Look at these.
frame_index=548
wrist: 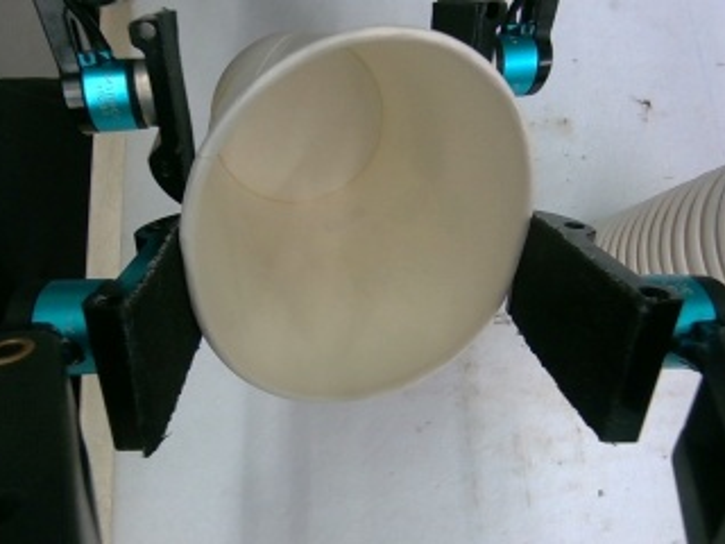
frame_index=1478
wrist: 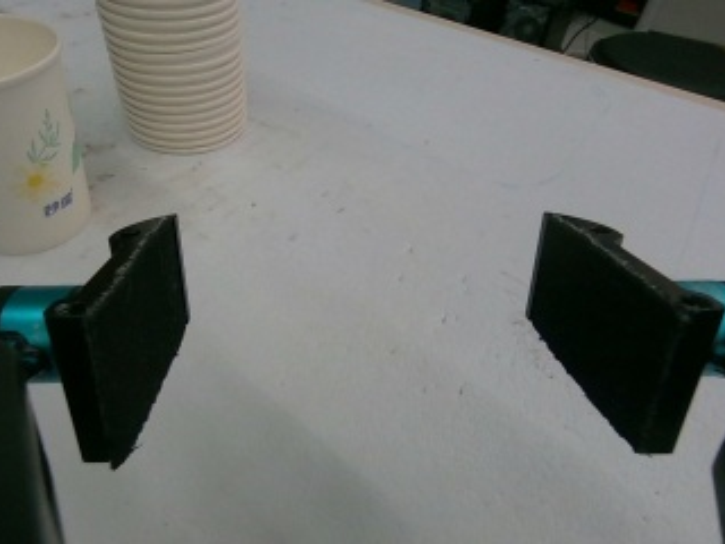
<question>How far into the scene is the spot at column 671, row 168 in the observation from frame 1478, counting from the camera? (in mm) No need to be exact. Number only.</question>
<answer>309</answer>
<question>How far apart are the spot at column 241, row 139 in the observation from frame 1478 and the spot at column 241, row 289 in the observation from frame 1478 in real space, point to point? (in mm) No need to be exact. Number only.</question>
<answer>120</answer>
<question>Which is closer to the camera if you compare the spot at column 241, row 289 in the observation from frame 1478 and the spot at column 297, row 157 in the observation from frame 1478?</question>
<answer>spot at column 241, row 289 in the observation from frame 1478</answer>
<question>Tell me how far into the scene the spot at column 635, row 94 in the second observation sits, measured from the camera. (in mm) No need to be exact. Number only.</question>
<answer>380</answer>
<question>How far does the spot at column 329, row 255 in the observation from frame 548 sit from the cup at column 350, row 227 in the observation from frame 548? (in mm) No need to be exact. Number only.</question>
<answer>13</answer>
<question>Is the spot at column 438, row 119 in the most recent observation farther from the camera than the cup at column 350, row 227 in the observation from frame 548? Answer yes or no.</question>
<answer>Yes</answer>
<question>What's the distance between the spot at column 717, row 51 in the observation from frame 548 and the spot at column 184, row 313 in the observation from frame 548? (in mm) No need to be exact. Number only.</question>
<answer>330</answer>
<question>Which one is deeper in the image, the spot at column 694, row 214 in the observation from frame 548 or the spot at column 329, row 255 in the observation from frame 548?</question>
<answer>spot at column 694, row 214 in the observation from frame 548</answer>
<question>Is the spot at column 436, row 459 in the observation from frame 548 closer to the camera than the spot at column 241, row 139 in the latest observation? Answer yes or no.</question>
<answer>Yes</answer>
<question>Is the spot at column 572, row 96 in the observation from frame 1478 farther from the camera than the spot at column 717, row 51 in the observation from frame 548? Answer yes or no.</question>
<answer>Yes</answer>
